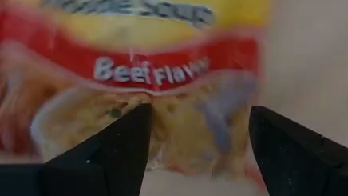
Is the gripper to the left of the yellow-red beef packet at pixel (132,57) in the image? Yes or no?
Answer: no
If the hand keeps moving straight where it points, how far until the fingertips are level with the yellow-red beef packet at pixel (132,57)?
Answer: 21 millimeters.
